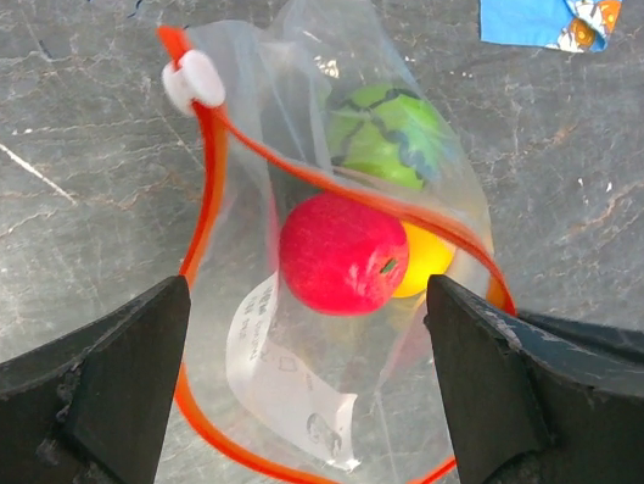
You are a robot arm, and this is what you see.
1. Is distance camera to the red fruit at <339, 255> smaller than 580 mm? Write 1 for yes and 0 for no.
1
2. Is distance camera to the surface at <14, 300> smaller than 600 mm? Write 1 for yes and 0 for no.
1
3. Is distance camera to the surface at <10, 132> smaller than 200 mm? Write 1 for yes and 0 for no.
0
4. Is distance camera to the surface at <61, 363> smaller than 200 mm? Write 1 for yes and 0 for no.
1
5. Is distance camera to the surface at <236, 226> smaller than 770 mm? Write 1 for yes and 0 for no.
1
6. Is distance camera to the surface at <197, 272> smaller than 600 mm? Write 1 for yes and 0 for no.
1
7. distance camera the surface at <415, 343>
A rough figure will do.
418 mm
